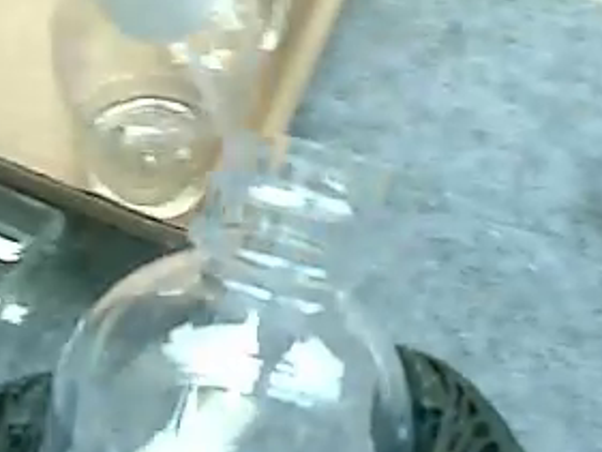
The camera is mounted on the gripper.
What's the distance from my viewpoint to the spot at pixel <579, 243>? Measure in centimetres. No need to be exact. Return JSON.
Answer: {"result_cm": 28}
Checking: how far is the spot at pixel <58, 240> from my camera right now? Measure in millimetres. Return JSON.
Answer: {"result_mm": 255}
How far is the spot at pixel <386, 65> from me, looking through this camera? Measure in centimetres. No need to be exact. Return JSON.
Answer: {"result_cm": 28}
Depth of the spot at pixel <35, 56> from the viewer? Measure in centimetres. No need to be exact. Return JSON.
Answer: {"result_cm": 26}
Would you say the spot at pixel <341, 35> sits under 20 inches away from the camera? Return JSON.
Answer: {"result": true}
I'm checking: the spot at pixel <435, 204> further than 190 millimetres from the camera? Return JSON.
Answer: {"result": true}
